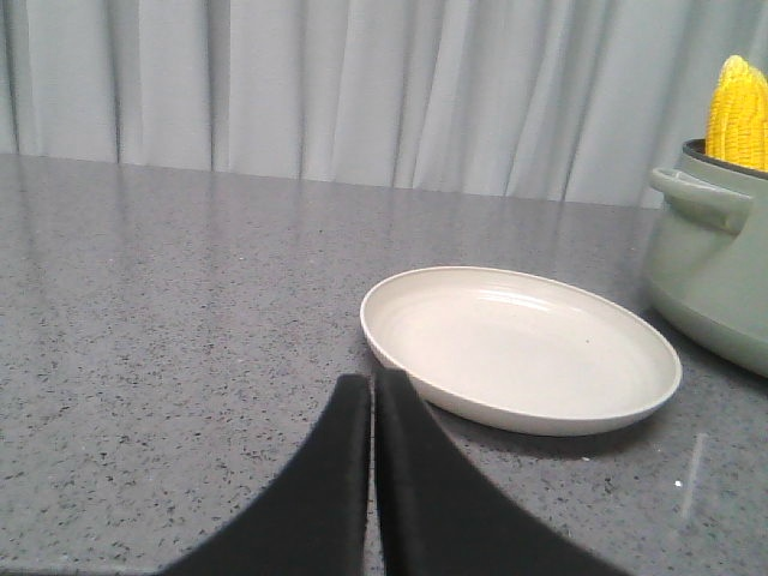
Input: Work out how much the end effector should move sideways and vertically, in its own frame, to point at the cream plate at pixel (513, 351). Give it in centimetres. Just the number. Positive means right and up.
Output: (9.8, -12.7)
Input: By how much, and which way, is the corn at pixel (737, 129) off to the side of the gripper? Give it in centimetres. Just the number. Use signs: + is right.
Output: 27.3
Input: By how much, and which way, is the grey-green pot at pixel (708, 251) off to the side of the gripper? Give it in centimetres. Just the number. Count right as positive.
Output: 22.6
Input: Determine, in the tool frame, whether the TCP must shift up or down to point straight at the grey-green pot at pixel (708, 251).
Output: down
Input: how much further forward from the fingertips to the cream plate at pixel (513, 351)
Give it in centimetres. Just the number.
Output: 24.2
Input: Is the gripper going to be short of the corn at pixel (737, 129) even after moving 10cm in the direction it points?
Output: yes
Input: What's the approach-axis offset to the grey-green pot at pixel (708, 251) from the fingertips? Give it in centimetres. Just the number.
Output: 26.4
